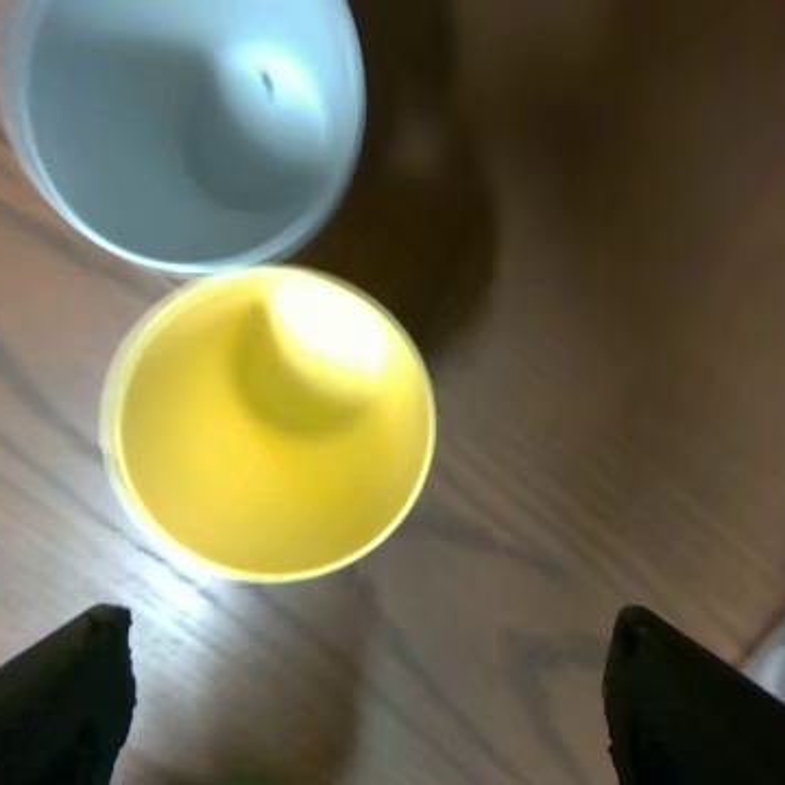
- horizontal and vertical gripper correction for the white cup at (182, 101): Left: 55 millimetres, up: 58 millimetres
